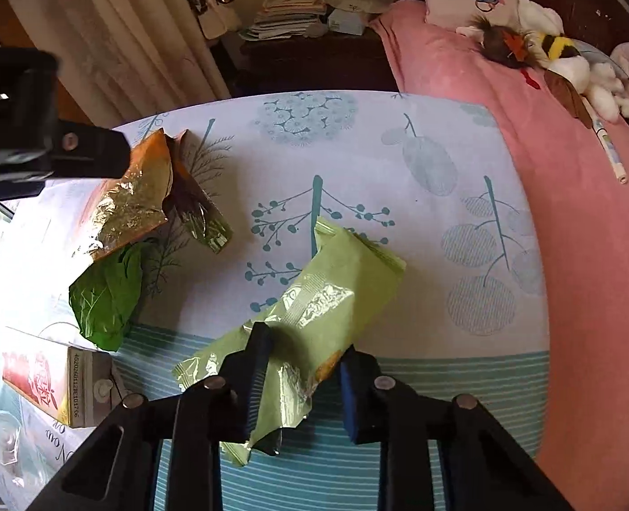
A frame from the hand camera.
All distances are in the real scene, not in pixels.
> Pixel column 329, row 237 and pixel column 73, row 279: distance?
147 mm
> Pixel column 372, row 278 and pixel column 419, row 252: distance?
48 mm
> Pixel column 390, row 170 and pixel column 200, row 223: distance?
122 mm
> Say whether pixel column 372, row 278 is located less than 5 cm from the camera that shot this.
nope
